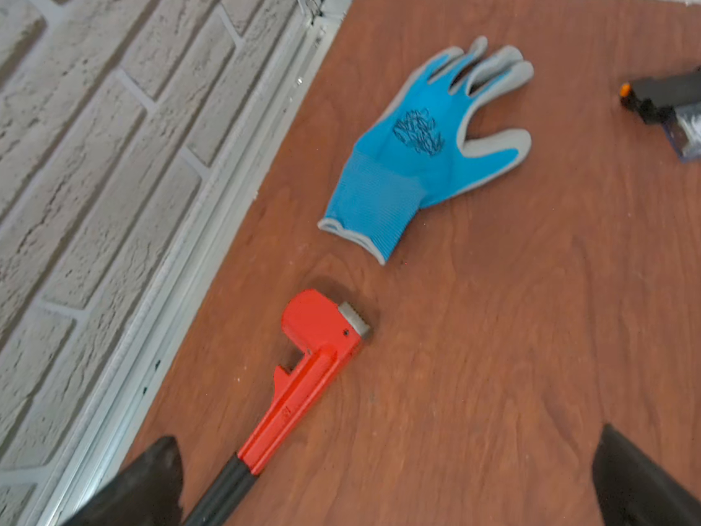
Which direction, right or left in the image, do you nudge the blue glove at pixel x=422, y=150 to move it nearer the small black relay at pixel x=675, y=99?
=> right
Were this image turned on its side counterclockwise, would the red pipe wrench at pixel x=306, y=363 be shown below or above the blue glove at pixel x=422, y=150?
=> below
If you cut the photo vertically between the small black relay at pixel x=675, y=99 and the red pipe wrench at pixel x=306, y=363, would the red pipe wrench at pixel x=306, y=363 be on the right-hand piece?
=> no
